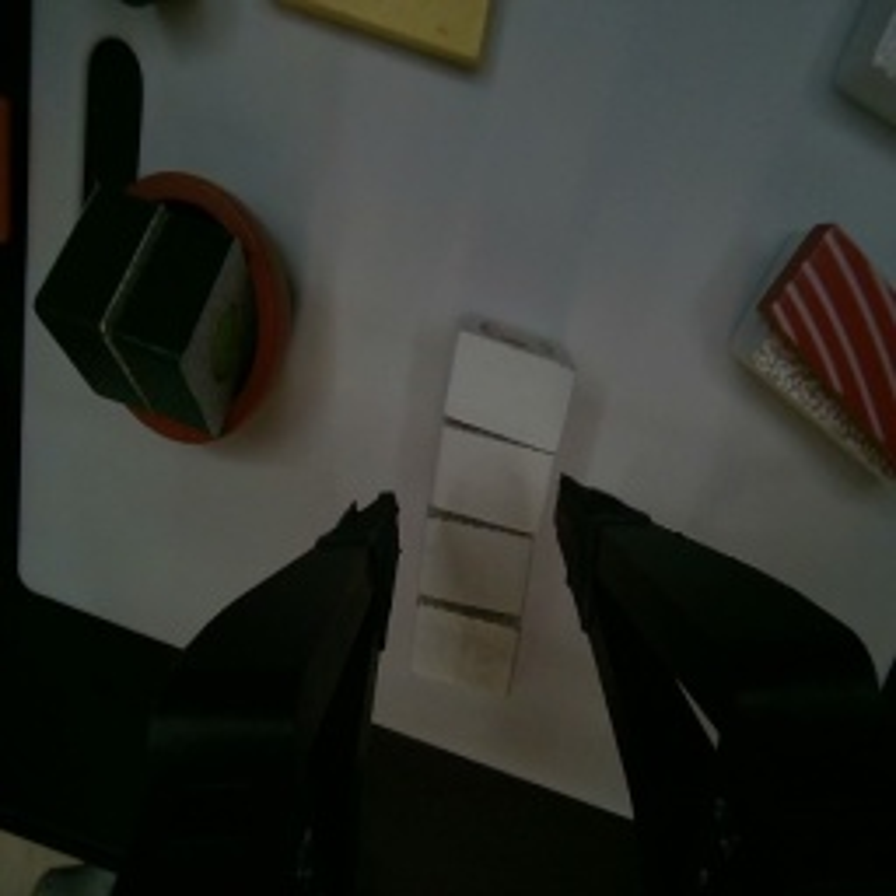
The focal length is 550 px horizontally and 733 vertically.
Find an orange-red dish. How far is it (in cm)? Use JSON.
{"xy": [271, 309], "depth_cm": 18.4}
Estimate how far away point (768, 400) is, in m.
0.195
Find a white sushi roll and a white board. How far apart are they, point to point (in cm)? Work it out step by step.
White sushi roll: at (495, 474), depth ≈ 18.1 cm
White board: at (666, 435), depth ≈ 20.3 cm
Offset in the image plane ≈ 6.6 cm
Depth offset = 20.3 - 18.1 = 2.2 cm
Total distance = √(offset in the image plane² + depth offset²) = √(6.6² + 2.2²) = 7.0 cm
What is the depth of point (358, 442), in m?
0.221
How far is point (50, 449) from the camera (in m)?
0.241
